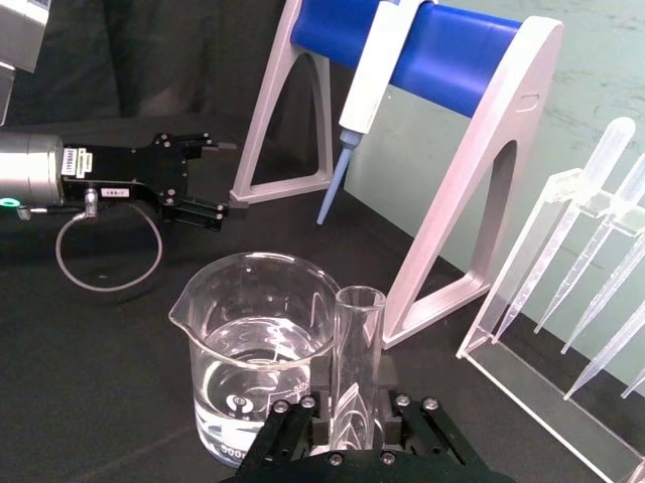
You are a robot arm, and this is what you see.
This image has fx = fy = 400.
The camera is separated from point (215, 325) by 10.8in.
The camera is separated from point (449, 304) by 16.7in.
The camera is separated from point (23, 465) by 10.0in.
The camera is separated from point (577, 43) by 23.1in.
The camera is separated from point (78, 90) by 25.6in.
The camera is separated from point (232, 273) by 10.4in.
